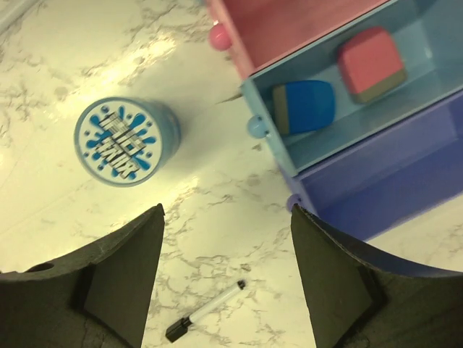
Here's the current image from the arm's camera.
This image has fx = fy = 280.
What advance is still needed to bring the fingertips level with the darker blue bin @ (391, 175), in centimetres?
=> 9.7 centimetres more.
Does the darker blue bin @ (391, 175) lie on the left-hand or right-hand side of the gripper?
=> right
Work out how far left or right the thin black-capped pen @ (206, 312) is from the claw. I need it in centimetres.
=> Probably 2.4 centimetres left.
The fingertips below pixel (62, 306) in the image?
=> No.
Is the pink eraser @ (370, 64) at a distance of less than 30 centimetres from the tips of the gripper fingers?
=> Yes.
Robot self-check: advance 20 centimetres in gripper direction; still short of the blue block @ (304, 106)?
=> No.
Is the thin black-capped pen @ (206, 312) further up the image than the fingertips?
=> No.
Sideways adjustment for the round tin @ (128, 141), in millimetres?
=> Roughly 69 millimetres left for the round tin @ (128, 141).
